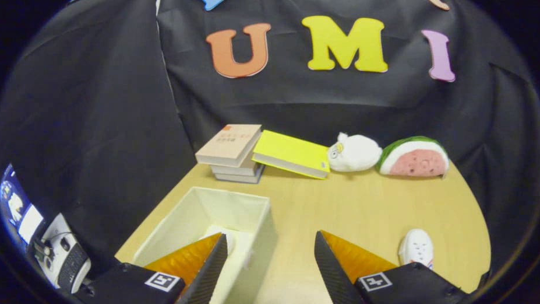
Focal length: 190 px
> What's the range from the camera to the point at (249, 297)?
24.8 centimeters
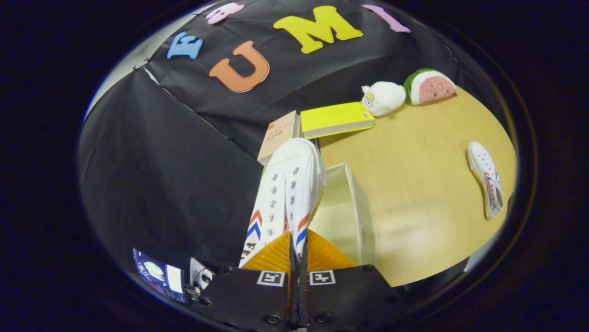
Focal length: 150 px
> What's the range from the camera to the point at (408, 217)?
25.6 centimeters
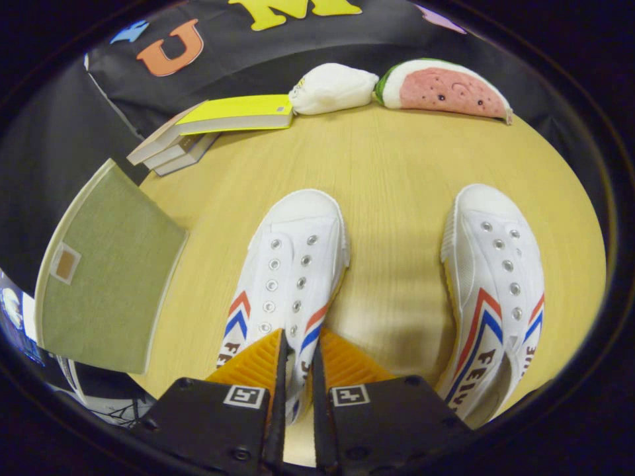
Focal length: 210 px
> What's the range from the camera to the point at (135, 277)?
18.1 centimeters
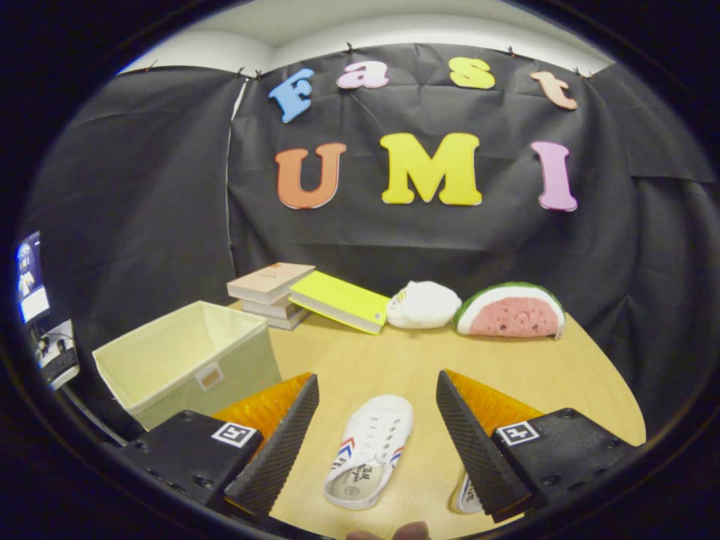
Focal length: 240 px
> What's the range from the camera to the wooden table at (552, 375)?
31.4 centimeters
